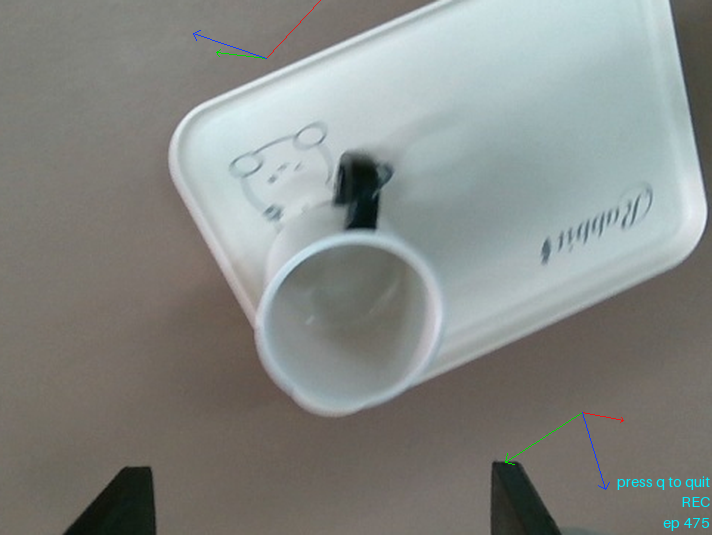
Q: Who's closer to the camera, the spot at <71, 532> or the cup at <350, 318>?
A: the spot at <71, 532>
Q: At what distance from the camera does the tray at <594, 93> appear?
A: 35.3cm
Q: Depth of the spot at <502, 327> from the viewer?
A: 39.5cm
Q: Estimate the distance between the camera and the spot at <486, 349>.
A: 39.7cm
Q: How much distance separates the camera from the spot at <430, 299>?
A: 29.7cm
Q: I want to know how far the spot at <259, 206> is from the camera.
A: 34.6cm
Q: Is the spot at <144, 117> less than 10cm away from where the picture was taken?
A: nope
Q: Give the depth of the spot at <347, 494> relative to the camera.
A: 42.4cm
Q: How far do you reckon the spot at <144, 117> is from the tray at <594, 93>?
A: 27.1cm
